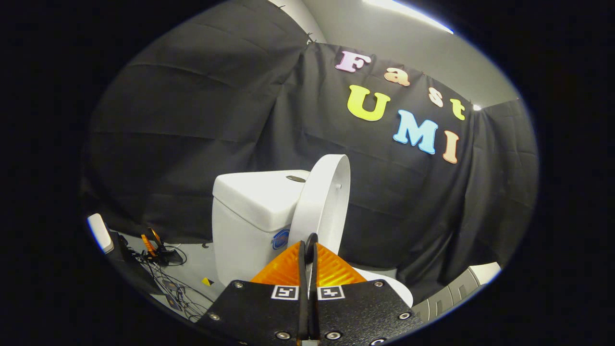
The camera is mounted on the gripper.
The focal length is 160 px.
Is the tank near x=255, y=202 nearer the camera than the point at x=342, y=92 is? Yes
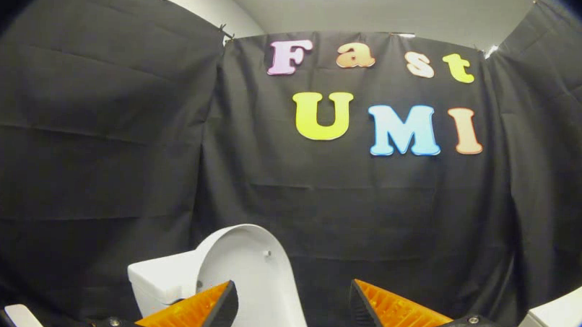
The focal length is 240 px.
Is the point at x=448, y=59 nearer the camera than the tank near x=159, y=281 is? No
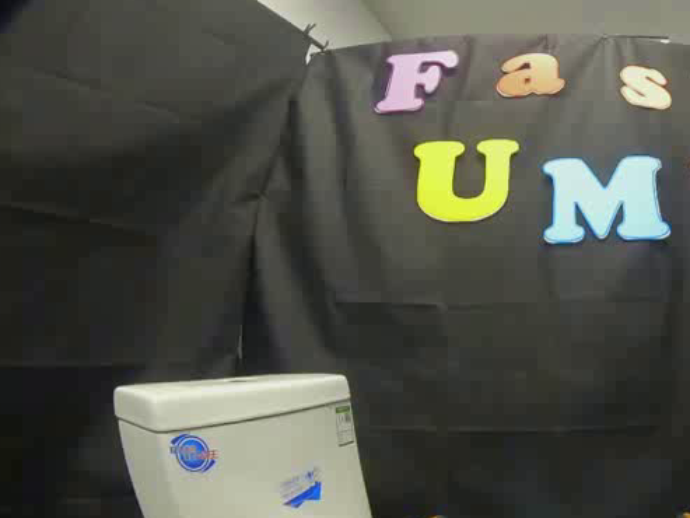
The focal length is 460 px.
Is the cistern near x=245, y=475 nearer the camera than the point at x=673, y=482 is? Yes
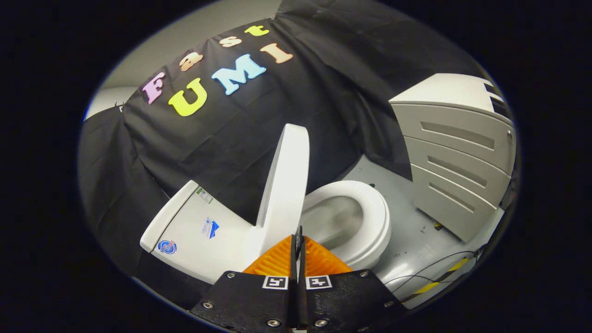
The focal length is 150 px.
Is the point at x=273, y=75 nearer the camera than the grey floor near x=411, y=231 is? No
